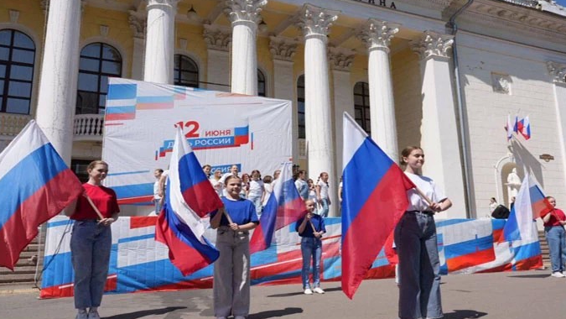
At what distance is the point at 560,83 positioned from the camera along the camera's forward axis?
25133mm

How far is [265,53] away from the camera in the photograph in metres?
22.8

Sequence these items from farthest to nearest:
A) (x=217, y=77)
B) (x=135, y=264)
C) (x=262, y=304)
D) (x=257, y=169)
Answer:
1. (x=217, y=77)
2. (x=257, y=169)
3. (x=135, y=264)
4. (x=262, y=304)

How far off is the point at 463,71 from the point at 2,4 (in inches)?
766

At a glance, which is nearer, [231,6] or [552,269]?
[552,269]

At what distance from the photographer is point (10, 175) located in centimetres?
572

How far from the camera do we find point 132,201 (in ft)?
46.2

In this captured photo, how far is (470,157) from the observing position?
71.5ft

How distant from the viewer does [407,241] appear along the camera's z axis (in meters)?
5.03

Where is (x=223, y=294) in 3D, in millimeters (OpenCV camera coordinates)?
(-663, 1508, 5550)

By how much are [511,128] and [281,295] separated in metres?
18.7

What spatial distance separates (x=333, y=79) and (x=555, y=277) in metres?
15.4

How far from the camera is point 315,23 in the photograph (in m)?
19.2

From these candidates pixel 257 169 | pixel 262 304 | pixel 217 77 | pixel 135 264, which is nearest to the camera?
pixel 262 304

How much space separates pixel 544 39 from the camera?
25.3 meters

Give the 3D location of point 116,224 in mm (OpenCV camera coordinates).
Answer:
(-3227, 1259, 9712)

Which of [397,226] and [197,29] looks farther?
[197,29]

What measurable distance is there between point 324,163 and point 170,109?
228 inches

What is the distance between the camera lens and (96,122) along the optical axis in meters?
18.0

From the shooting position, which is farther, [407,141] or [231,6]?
[407,141]

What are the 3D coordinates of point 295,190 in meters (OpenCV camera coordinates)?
(0.25, 0.60, 9.59)

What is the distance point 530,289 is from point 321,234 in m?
3.71

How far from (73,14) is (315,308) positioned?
1306 cm
